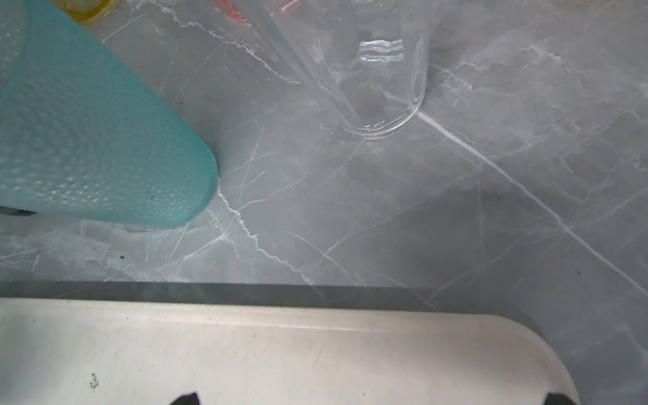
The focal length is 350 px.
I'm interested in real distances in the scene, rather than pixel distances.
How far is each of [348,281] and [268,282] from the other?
1.83 inches

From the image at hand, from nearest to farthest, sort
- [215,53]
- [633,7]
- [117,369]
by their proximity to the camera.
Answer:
[633,7]
[117,369]
[215,53]

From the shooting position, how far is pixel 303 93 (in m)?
0.229

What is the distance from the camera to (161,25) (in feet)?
0.954

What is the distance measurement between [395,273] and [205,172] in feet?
0.415

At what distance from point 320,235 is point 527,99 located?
133 millimetres

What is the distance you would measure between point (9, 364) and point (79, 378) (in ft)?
0.187

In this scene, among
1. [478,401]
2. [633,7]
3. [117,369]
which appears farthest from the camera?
[117,369]

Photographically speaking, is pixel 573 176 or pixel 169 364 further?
pixel 169 364

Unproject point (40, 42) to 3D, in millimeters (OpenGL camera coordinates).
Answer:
(-91, 48, -129)

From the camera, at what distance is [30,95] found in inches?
5.01

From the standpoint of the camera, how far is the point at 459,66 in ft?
0.648

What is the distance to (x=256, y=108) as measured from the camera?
0.239m

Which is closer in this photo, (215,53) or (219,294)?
(219,294)

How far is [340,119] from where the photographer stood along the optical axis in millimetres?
194

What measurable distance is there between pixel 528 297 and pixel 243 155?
0.180 meters

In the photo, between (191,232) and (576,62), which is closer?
(576,62)

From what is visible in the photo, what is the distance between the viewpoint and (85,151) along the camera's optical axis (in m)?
0.151

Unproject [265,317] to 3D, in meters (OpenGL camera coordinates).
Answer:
(-0.030, -0.058, -0.190)

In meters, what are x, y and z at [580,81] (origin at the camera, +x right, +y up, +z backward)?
(0.136, 0.060, -0.172)

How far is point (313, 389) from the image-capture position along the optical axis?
17.4 centimetres

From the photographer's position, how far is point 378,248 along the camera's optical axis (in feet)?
0.608

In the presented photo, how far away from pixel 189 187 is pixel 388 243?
0.384ft
